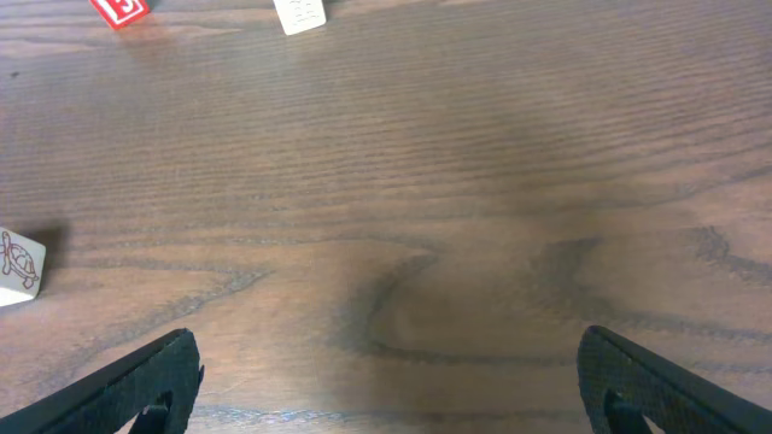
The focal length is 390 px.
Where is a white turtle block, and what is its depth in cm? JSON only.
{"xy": [18, 265], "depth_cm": 18.9}
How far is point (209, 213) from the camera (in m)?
0.210
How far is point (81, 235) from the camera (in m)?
0.210
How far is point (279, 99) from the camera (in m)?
0.242
